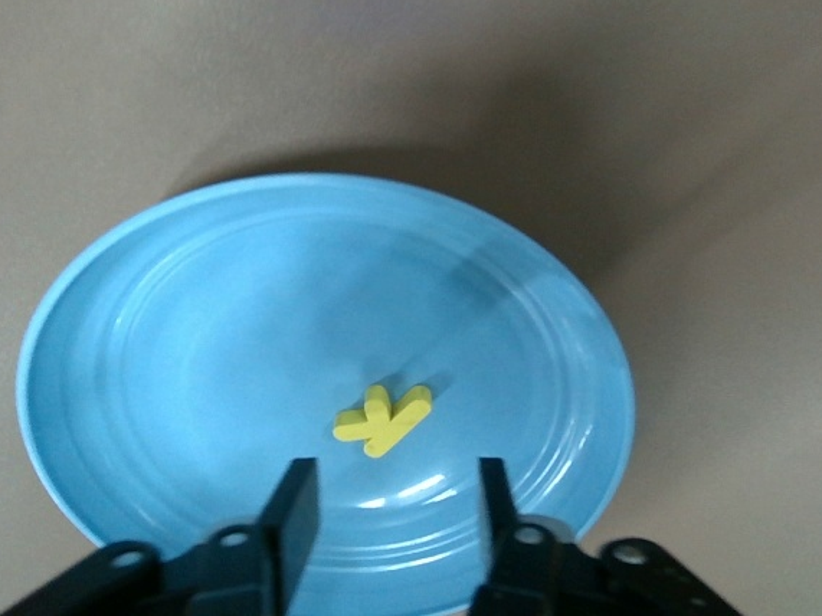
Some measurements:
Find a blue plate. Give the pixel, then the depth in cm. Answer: (x=184, y=359), 19 cm
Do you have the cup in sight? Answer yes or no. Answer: No
